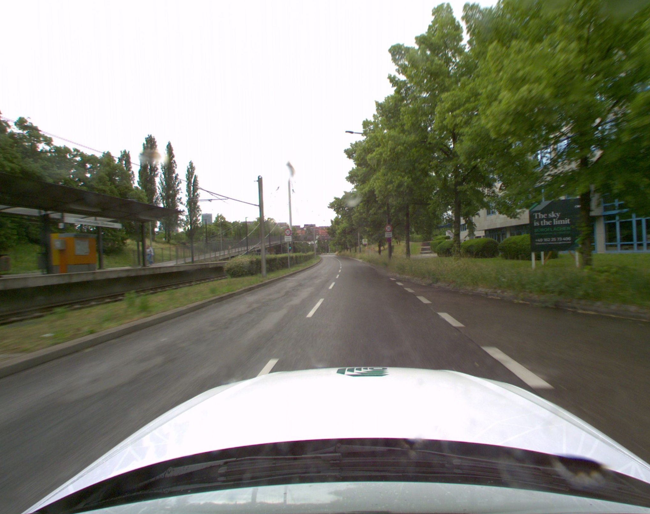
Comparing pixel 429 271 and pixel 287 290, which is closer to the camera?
pixel 287 290

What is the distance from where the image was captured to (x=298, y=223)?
26.2 m

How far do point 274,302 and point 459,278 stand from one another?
24.9ft

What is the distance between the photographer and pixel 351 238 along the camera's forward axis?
6503 centimetres

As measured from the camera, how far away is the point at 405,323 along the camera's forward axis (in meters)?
6.69

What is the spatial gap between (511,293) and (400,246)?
65.1 meters

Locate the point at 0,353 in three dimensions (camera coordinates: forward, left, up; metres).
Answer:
(5.23, 4.79, -1.42)

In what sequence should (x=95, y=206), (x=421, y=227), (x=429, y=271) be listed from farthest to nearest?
(x=421, y=227) → (x=95, y=206) → (x=429, y=271)

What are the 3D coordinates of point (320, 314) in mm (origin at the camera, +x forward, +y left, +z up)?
(8080, 71, -1460)

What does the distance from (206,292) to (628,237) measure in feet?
107

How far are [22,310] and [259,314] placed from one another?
9.29 meters

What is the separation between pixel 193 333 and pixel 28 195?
1133 centimetres

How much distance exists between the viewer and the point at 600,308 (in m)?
6.94

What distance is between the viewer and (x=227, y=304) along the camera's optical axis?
10.0 metres

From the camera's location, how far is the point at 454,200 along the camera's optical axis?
50.2 ft

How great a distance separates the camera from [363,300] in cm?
1001

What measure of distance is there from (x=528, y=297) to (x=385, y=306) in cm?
451

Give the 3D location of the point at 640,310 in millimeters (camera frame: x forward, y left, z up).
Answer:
(6331, -7208, -1219)

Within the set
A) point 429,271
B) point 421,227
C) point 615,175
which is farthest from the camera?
point 421,227

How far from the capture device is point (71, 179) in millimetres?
44704

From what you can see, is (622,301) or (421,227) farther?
(421,227)

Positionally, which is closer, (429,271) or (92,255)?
(429,271)

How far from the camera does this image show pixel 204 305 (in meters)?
9.48
